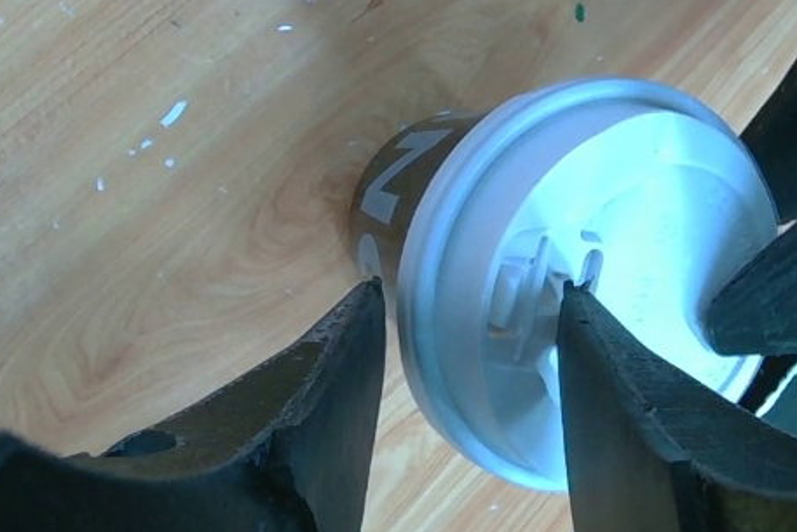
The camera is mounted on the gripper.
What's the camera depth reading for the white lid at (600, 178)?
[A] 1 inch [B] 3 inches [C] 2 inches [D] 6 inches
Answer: D
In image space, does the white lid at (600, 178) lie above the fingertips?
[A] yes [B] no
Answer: A
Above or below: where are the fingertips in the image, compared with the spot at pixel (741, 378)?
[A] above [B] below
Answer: A
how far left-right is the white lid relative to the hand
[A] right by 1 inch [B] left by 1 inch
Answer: A
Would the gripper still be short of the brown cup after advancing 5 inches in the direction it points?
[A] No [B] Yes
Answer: A
